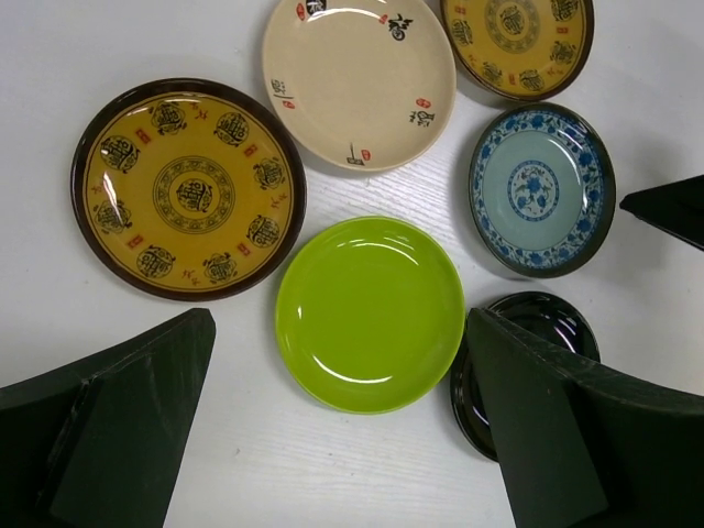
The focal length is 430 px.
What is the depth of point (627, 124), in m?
0.404
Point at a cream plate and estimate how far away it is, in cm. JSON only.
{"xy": [360, 76], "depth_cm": 33.2}
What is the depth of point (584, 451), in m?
0.073
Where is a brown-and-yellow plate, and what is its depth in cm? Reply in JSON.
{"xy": [189, 176], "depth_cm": 30.1}
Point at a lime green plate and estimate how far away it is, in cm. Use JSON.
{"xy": [370, 307], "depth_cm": 34.0}
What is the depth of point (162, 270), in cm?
29.6
